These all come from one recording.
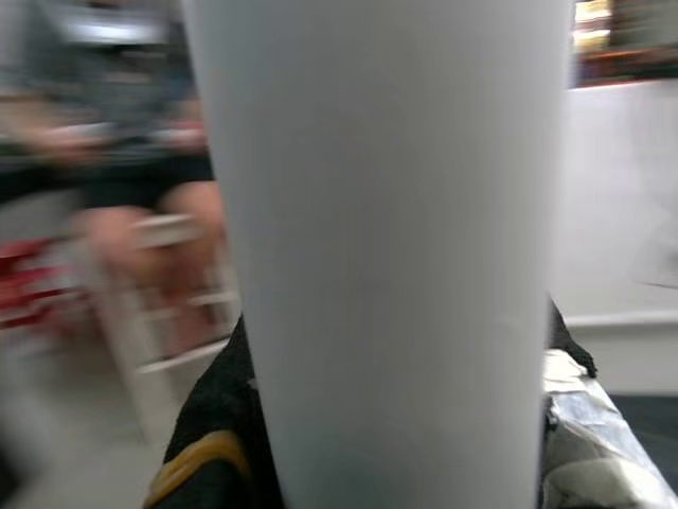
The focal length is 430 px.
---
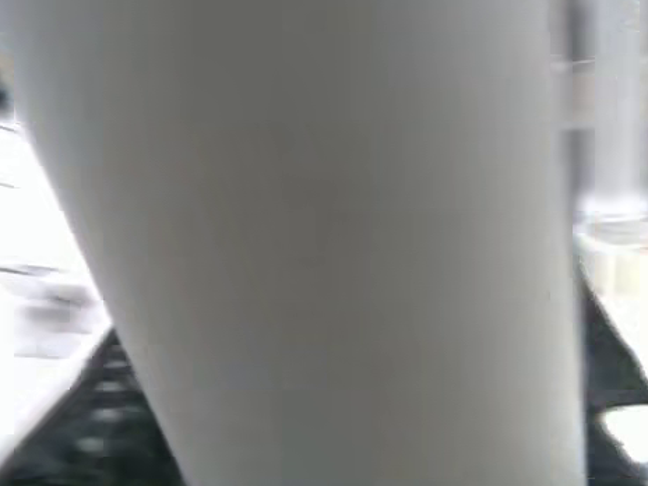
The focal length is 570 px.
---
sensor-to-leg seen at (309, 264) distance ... 5 cm
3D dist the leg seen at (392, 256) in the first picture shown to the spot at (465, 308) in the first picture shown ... 1 cm
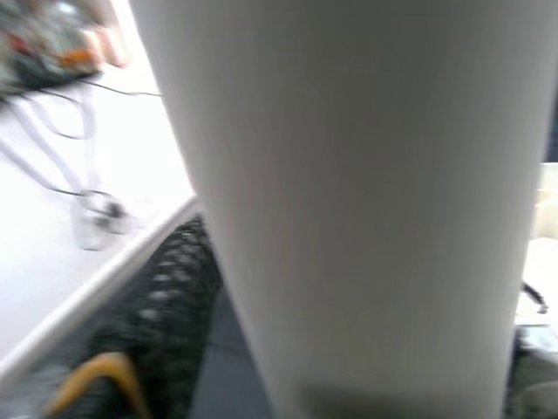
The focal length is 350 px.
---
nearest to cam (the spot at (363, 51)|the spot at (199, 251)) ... the spot at (363, 51)
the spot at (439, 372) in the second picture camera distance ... 5 cm
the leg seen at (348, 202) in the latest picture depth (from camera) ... 4 cm
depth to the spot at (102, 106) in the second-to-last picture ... 5 cm
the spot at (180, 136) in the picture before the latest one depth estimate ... 5 cm
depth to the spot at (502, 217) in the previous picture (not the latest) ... 5 cm
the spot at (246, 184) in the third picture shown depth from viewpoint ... 4 cm
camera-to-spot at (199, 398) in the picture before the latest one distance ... 6 cm
